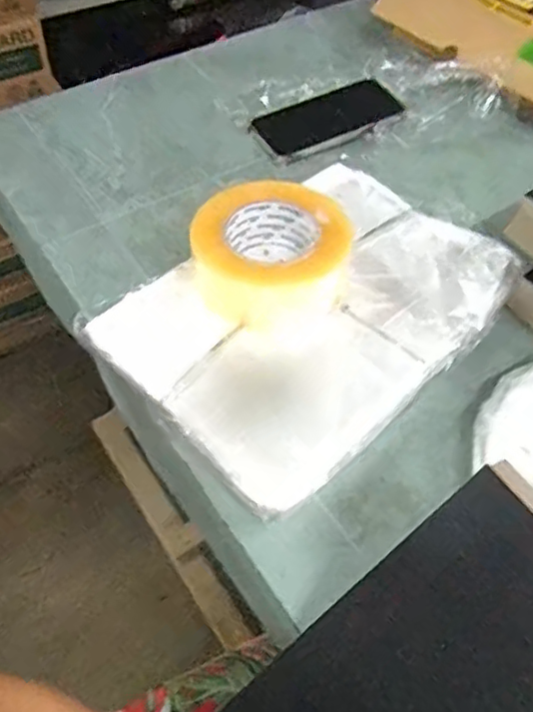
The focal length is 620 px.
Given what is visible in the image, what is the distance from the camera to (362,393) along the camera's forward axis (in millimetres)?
480

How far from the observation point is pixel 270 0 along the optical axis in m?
1.40

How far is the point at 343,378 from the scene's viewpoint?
0.49m

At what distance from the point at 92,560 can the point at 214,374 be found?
99.4 centimetres

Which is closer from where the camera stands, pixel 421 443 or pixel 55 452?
pixel 421 443

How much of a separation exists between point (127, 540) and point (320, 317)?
0.98 meters

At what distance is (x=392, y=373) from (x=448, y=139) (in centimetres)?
34.9

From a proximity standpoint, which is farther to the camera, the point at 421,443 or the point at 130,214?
the point at 130,214

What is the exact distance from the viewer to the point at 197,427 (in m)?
0.46

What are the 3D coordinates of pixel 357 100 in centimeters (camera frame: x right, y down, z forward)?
(10.6, -29.8, 72.8)

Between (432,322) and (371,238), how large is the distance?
0.12m

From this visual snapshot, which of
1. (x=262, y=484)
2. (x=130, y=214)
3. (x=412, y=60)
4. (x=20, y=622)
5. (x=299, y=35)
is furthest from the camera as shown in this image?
(x=20, y=622)

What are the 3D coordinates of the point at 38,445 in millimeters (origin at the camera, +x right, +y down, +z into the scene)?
(-535, 211, 1448)

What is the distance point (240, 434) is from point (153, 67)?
55.9cm

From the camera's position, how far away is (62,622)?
1.26m

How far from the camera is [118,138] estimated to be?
27.51 inches

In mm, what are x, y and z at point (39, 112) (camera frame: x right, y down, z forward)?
(-268, -287, 727)

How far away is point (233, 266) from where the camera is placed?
1.742 ft

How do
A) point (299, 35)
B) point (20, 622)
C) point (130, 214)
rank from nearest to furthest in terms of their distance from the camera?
point (130, 214)
point (299, 35)
point (20, 622)

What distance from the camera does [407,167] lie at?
2.257ft

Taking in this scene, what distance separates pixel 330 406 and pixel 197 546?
0.65 meters

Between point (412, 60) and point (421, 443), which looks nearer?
point (421, 443)

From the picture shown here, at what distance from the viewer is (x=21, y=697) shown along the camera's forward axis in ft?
1.25
